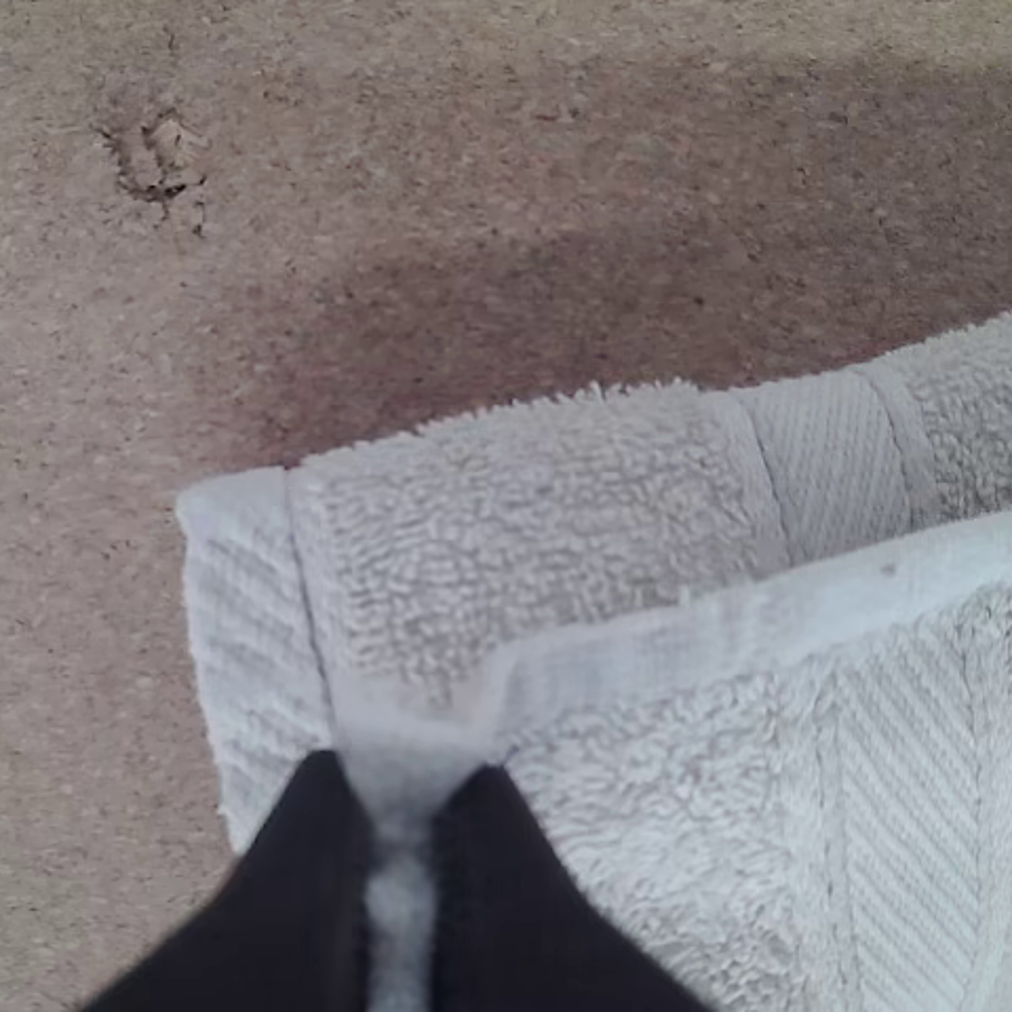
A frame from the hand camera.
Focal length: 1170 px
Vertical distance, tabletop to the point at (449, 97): 0.0cm
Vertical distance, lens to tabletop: 14.8cm
